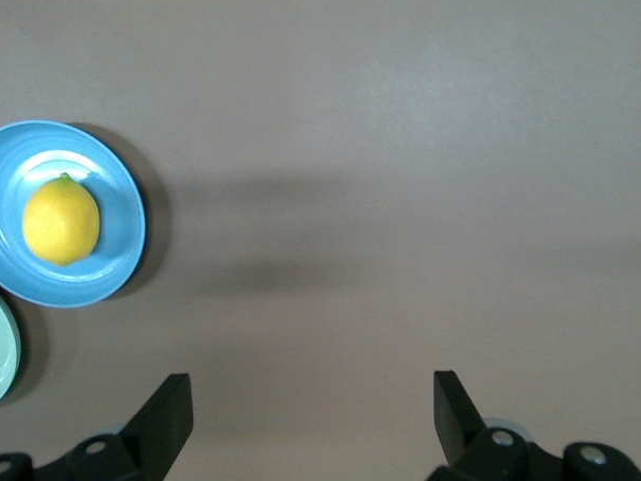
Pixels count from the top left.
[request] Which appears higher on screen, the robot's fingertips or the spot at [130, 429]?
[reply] The robot's fingertips are higher in the image.
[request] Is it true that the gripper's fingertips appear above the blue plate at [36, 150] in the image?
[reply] No.
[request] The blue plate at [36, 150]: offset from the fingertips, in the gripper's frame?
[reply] In the end effector's own frame, reaching the blue plate at [36, 150] takes a move of 30.5 cm to the left, 10.9 cm up and 28.0 cm forward.
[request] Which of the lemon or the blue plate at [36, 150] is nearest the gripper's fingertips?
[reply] Of the two candidates, the lemon and the blue plate at [36, 150], the one nearest the TCP is the lemon.
